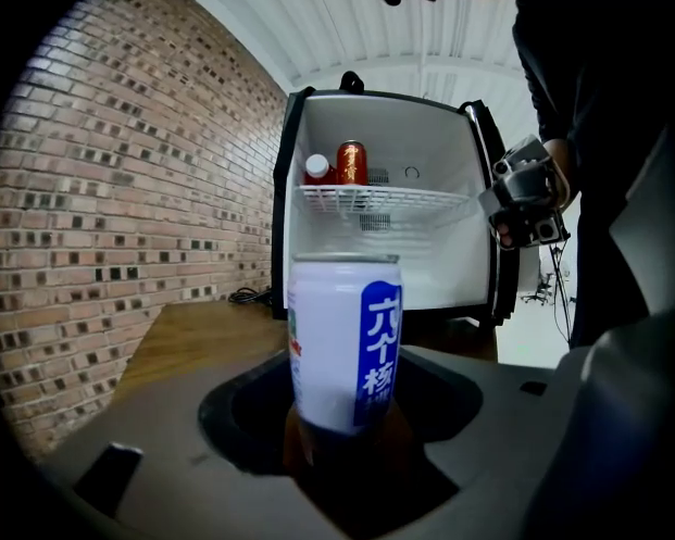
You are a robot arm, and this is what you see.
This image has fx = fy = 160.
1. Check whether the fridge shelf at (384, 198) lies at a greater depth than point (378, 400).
yes
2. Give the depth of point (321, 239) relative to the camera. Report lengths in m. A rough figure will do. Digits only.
0.46
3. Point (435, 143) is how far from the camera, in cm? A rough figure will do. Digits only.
37
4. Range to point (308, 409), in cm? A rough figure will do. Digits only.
6
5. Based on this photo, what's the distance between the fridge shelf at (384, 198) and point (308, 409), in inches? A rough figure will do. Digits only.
15
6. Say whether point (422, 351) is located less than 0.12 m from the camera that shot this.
yes
